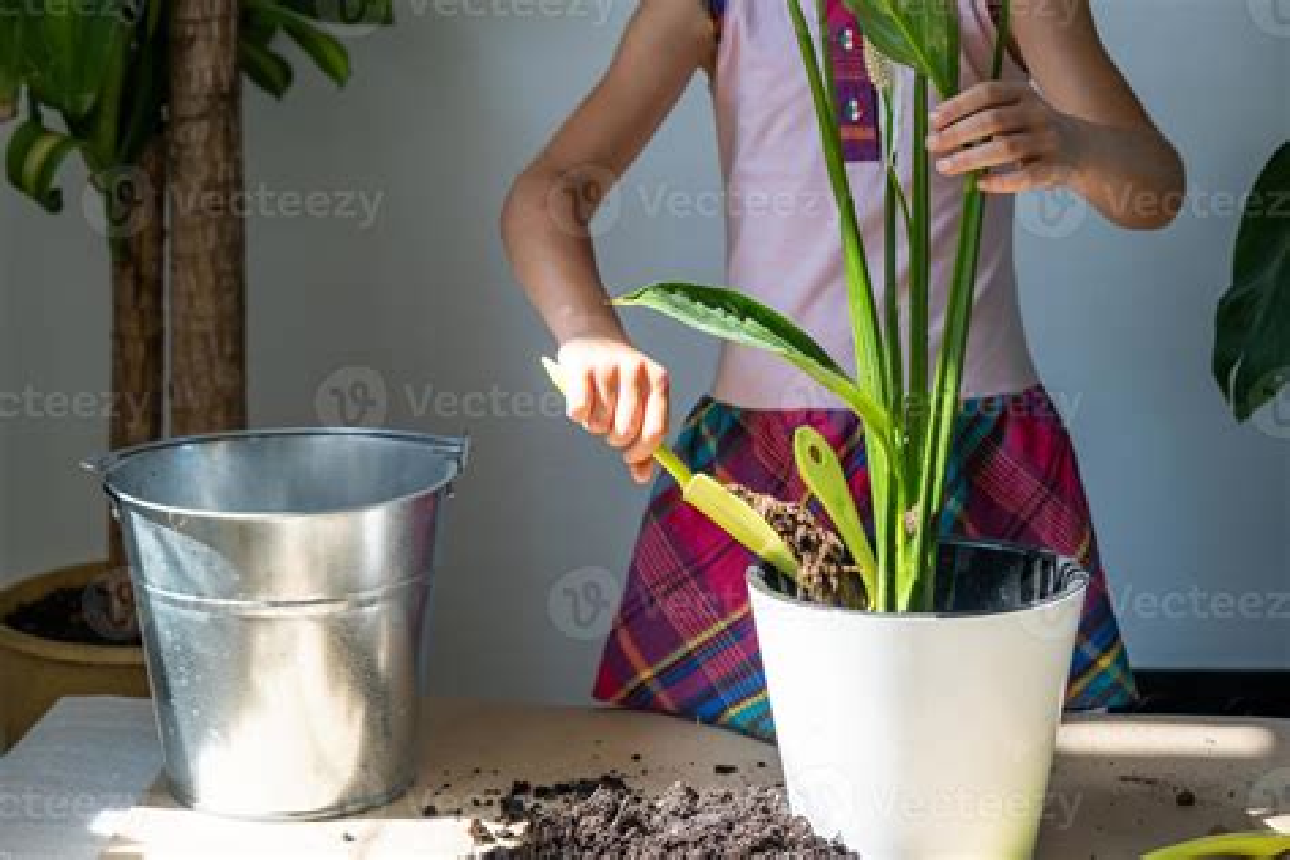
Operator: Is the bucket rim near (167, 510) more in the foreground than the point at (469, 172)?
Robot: Yes.
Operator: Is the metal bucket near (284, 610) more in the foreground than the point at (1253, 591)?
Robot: Yes.
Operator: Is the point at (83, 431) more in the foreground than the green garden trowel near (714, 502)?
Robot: No.
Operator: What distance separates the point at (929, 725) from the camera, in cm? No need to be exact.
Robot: Approx. 193 cm.
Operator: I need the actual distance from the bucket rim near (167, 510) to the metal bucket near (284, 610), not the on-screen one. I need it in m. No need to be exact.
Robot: Approx. 0.11 m.
